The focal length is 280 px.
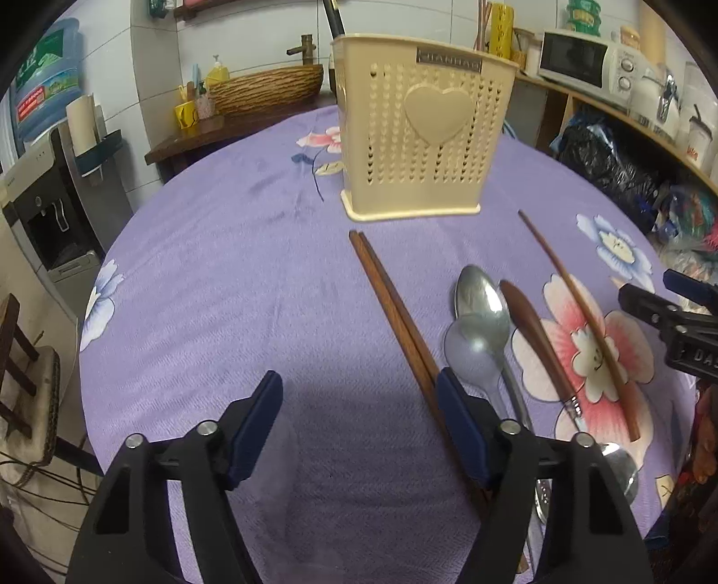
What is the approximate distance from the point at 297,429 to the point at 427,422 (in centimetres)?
6.4

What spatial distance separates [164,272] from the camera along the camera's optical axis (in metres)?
0.190

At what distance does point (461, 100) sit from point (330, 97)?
833 mm

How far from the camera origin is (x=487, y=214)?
0.246m

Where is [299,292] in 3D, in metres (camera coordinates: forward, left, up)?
(0.177, 0.040, 0.006)

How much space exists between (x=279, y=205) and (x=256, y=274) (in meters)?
0.096

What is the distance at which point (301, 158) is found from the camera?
331mm

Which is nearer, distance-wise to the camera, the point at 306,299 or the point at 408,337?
the point at 408,337

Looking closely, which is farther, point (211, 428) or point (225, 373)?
point (225, 373)

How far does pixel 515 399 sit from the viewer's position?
0.129 m

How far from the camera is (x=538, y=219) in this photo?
0.818 ft

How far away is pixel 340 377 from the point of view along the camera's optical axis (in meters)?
0.140

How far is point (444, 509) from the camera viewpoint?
9.5 cm

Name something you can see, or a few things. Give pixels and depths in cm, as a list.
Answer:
- metal spoon (482,300): 15.1 cm
- woven basket (264,89): 56.7 cm
- wooden-handled utensil (535,337): 14.7 cm
- purple flowered tablecloth (223,277): 18.6 cm
- translucent plastic spoon (471,355): 13.6 cm
- cream perforated utensil holder (409,130): 17.3 cm

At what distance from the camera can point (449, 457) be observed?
0.366 ft

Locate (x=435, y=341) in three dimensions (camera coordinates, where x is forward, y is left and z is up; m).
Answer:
(0.155, -0.043, -0.023)

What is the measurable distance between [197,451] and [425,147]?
23.0 cm

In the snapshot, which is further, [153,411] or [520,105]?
[520,105]
